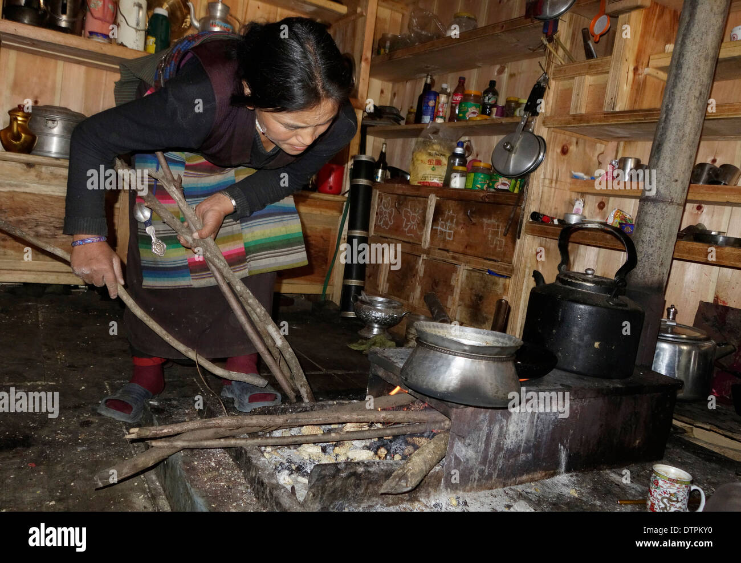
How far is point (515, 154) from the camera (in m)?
3.082
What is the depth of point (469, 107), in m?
3.643
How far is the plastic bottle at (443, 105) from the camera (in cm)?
392.2
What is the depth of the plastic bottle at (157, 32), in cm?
343.9
